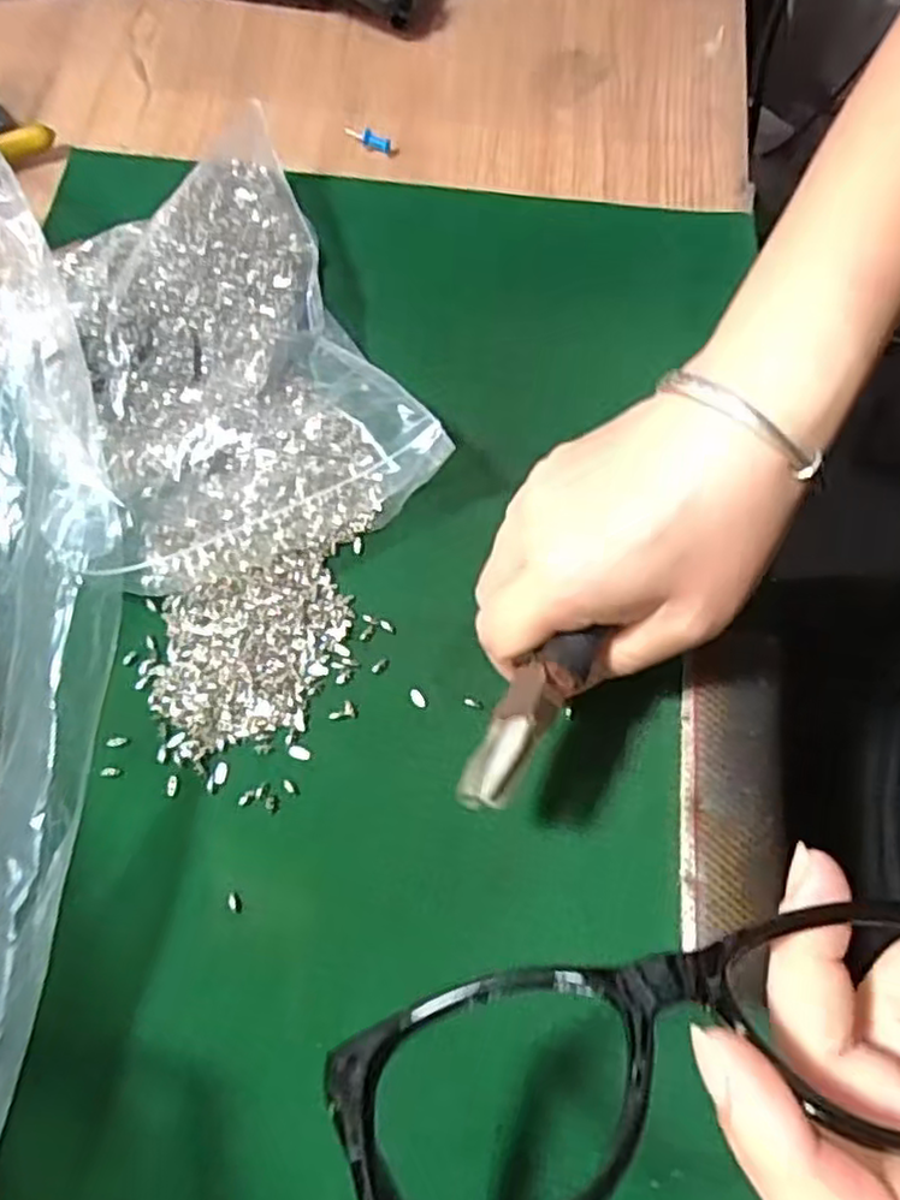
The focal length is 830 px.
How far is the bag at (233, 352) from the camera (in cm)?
32.2
